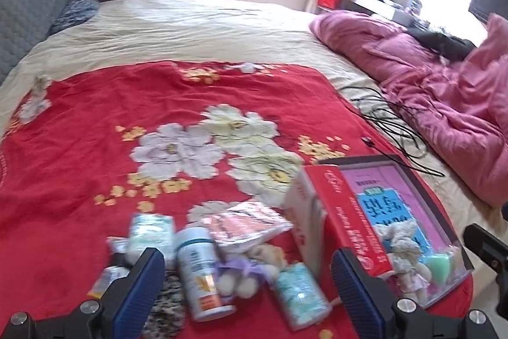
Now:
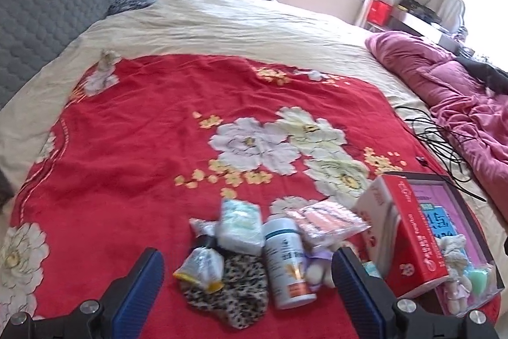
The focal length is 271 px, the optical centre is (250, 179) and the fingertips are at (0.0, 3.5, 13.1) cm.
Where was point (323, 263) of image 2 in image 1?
[234, 272]
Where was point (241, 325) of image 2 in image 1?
out of view
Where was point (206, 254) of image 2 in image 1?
[116, 273]
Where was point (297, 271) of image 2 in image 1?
[209, 283]
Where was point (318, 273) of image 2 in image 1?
[229, 283]
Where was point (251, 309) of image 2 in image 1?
[168, 324]
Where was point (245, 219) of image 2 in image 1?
[153, 233]
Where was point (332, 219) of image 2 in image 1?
[249, 222]
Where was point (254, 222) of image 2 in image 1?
[162, 235]
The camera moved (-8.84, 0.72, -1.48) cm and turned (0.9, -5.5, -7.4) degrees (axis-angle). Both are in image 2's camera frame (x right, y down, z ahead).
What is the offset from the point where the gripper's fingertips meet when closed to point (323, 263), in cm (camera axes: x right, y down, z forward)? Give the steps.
Same point in image 1: (234, 272)
Lens distortion: too large to triangulate
Depth ~ 29.6 cm
Right of the camera ~ 8.5 cm
Down from the camera ~ 9.7 cm
Offset = (right, down, depth) - fingertips = (8.5, 9.7, 29.6) - (0.0, 3.5, 13.1) = (8.5, 6.2, 16.5) cm
If I closed now, would that point be between the fingertips? no
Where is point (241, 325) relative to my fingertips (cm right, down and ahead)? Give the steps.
Same point in image 1: out of view, so can't triangulate
Depth ~ 27.0 cm
Right of the camera ~ -1.0 cm
Down from the camera ~ 16.2 cm
Offset = (right, down, depth) - fingertips = (-1.0, 16.2, 27.0) - (0.0, 3.5, 13.1) = (-1.0, 12.7, 13.9) cm
If I closed now, would that point be between the fingertips? no
